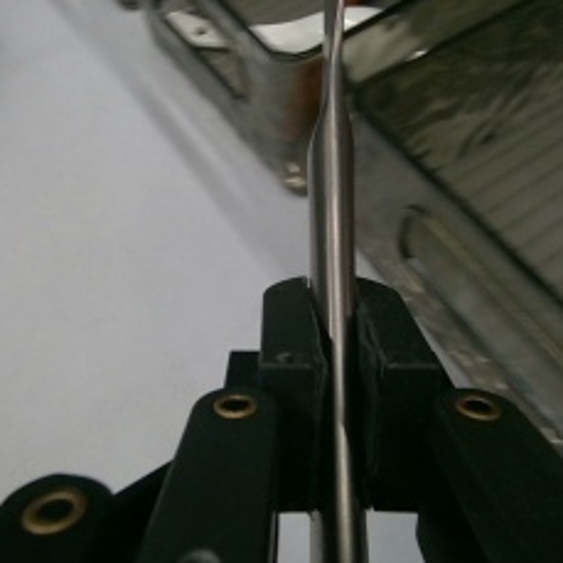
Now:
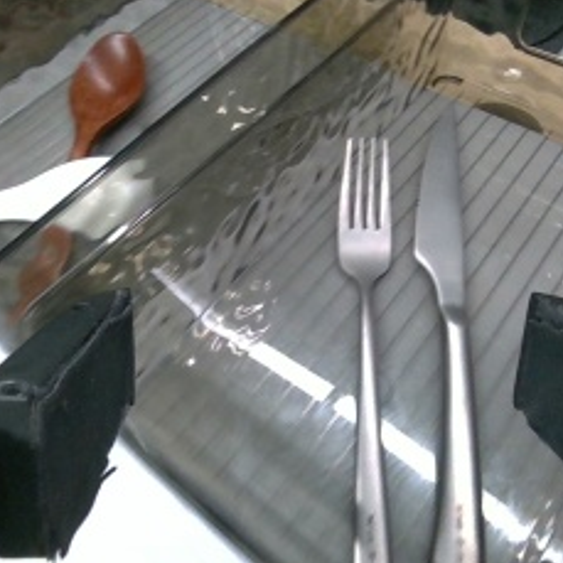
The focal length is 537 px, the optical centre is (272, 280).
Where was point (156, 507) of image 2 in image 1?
hidden
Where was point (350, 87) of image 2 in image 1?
out of view
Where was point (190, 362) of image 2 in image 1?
hidden
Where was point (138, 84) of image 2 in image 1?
out of view
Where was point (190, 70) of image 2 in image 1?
out of view
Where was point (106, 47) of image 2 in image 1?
out of view
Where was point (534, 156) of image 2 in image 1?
out of view
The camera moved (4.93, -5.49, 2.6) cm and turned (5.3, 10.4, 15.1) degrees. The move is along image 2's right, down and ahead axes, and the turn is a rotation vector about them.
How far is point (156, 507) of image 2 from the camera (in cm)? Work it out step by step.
Same point in image 1: hidden, so can't triangulate
Estimated depth: about 18.8 cm
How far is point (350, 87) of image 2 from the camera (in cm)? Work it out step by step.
Same point in image 1: out of view, so can't triangulate
Estimated depth: about 22.9 cm
